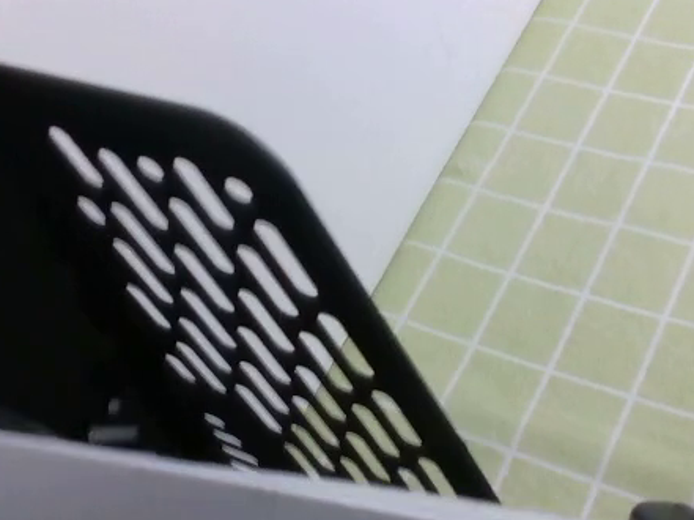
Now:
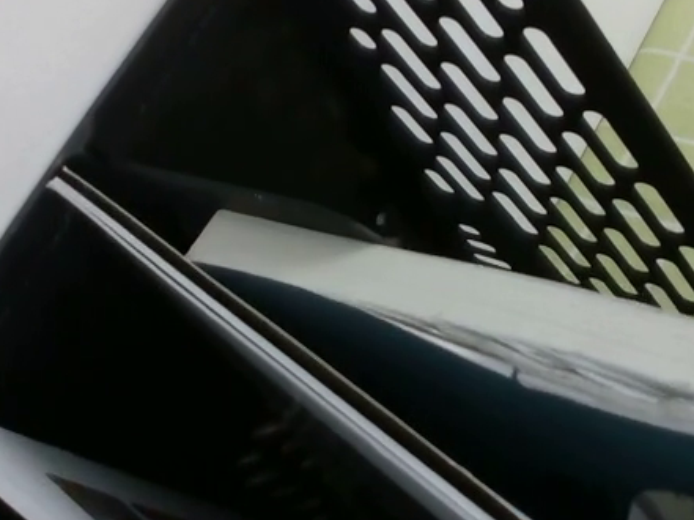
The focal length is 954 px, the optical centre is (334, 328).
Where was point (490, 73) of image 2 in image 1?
[224, 262]
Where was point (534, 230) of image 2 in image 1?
[278, 427]
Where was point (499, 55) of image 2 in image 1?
[233, 245]
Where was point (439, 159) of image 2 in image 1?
[180, 345]
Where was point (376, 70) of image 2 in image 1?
[108, 244]
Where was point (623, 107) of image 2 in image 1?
[357, 315]
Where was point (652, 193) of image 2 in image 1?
[389, 402]
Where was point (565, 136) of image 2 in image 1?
[303, 336]
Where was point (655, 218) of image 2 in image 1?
[393, 428]
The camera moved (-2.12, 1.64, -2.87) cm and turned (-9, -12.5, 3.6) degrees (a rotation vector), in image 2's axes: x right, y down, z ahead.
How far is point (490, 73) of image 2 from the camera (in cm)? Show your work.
Match in image 1: (224, 262)
Lens distortion: small
With the camera's turn undone = (224, 262) rotated by (9, 12.5, -3.6) degrees = (424, 109)
Disparity in x = 424 - 490 = -66 px
Pixels from centre = 424 - 334 = 90 px
Depth = (focal length * move right - pixels from centre * move ahead) / disparity = (954 * (-2.12) - 90 * (-2.87)) / (-66) = (-2022.48 - (-258.3)) / (-66) = -1764.18 / (-66) = 26.7 cm
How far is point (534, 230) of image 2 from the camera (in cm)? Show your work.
Match in image 1: (278, 427)
Lens distortion: small
With the camera's turn undone = (278, 427) rotated by (9, 12.5, -3.6) degrees = (489, 273)
Disparity in x = 489 - 534 = -45 px
Pixels from centre = 489 - 334 = 155 px
Depth = (focal length * move right - pixels from centre * move ahead) / disparity = (954 * (-2.12) - 155 * (-2.87)) / (-45) = (-2022.48 - (-444.85)) / (-45) = -1577.63 / (-45) = 35.1 cm
